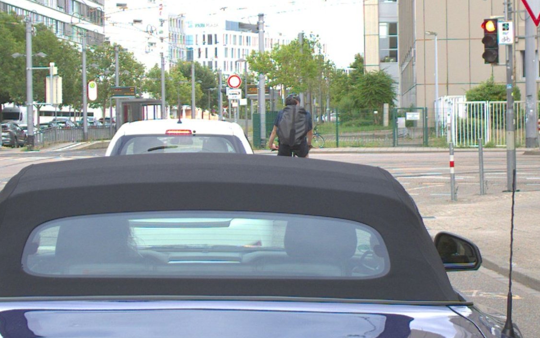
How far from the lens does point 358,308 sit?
13.9 ft

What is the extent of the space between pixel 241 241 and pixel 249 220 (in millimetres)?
70

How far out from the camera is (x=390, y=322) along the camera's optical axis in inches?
163

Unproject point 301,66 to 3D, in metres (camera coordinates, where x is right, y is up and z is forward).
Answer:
(1.44, 4.70, 76.54)

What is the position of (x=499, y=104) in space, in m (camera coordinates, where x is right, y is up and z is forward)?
(10.27, 2.88, 73.89)

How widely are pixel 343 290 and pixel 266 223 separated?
0.30 m

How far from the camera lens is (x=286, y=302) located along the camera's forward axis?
416 centimetres

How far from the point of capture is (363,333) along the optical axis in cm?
408

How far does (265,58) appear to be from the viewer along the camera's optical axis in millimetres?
77797

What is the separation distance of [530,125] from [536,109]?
99 centimetres

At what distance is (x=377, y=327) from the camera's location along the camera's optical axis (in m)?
4.12

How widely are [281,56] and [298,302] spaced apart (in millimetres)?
73095

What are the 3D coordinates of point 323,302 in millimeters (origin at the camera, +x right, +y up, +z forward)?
(137, -335, 4192)

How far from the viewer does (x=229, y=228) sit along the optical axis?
4498mm

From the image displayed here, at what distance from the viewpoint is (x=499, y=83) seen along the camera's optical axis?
7420cm

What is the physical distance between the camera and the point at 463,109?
233 ft
